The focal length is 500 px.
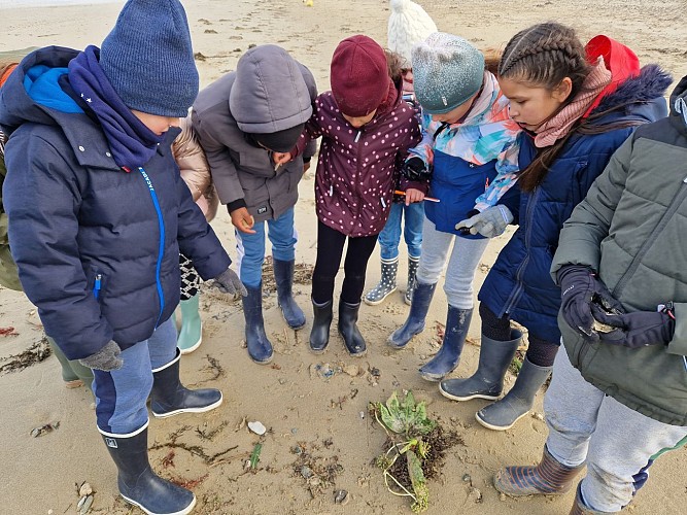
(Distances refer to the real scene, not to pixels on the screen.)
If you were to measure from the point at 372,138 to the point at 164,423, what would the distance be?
186 centimetres

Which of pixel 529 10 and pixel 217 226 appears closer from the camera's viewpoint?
pixel 217 226

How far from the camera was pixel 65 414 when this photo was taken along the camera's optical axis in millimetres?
2709

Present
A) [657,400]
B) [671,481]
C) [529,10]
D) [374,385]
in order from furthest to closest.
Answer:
[529,10] > [374,385] > [671,481] > [657,400]

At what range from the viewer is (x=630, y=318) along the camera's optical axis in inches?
55.9

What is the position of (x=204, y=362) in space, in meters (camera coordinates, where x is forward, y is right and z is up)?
(3.13, -0.87, -0.65)

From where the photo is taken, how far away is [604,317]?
1474 millimetres

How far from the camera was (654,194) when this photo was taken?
147 centimetres

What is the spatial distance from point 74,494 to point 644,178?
2671 mm

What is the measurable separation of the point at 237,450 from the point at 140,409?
0.64m

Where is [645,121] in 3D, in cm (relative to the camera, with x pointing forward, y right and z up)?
(176, 106, 48)

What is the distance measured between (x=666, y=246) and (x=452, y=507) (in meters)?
1.53

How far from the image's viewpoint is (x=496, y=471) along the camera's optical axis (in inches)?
96.3

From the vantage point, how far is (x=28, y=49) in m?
2.26

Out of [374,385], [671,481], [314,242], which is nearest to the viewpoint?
[671,481]

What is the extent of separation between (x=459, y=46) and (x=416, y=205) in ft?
4.64

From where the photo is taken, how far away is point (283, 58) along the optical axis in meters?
2.30

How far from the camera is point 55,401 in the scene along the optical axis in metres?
2.78

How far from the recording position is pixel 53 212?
1.53 m

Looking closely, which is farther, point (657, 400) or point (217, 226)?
point (217, 226)

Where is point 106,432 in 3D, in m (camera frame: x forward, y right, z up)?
(2.07, -0.98, -0.72)

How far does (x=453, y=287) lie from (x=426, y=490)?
3.37ft

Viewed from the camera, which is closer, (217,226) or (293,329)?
(293,329)
